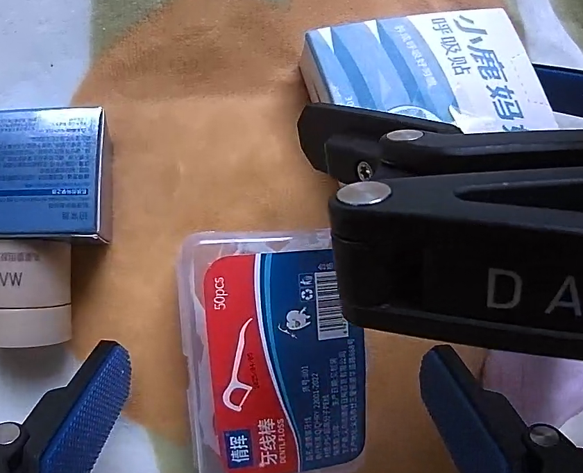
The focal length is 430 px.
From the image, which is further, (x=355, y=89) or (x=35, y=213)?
(x=355, y=89)

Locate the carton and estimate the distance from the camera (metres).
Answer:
(414, 66), 0.130 metres

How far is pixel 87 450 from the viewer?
8.0 centimetres

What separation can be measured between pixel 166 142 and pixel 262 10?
57 mm

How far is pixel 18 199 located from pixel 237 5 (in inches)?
3.66

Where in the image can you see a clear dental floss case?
(277,366)

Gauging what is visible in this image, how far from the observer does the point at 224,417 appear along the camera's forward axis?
0.342 feet

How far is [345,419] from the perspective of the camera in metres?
0.114

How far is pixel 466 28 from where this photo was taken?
13.6 centimetres

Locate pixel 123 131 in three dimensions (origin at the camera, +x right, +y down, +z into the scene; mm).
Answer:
(-51, -32, 120)

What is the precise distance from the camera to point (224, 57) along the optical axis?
130 mm

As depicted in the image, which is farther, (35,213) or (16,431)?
(35,213)

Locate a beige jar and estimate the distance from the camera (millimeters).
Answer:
(16,299), 89 millimeters

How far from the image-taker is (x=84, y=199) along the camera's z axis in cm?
9.3

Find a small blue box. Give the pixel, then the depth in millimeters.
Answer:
[37,170], 88 millimeters

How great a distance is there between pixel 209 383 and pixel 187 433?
3.7 cm

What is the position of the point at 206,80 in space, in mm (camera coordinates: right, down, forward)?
(-27, -50, 128)

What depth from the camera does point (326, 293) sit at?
11.2 cm

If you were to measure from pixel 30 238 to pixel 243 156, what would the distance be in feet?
0.229

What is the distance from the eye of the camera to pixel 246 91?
133mm

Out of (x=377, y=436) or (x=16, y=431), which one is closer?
(x=16, y=431)
